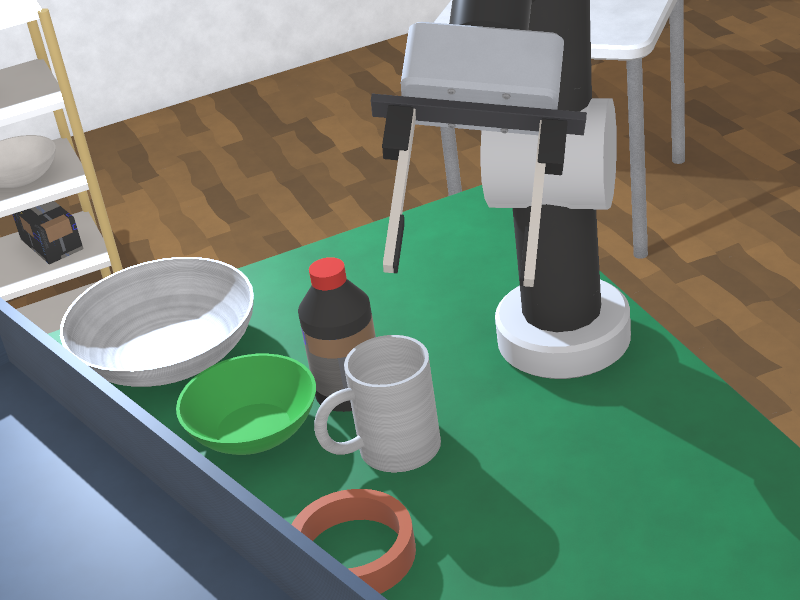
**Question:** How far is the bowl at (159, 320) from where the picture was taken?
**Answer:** 135.4 centimeters.

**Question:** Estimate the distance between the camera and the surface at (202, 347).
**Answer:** 130.9 centimeters.

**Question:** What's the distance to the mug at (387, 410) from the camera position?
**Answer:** 110.0 centimeters.

